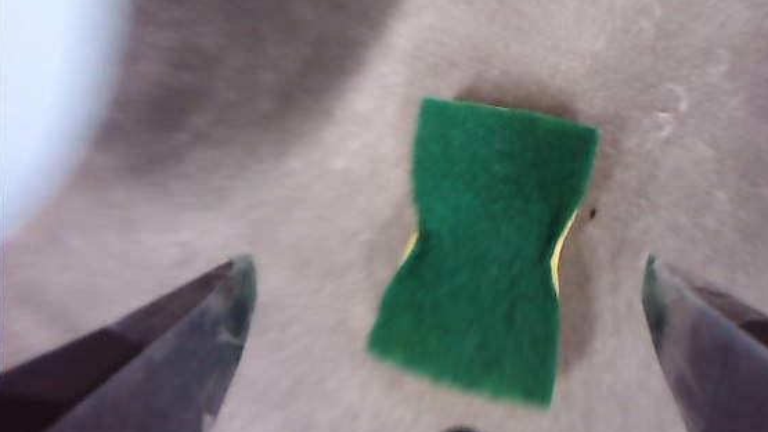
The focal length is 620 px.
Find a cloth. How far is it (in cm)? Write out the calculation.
Location: (489, 251)
Edges: (455, 387), (518, 109)
Apparent size = √((518 − 455)² + (387 − 109)²) = 285 px
Real size ≈ 10.2 cm
Depth = focal length × real size / apparent size = 620 × 10.2 / 285 = 22.2 cm
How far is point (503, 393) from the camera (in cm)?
21.9
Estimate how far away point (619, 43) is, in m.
0.262
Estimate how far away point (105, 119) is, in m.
0.287
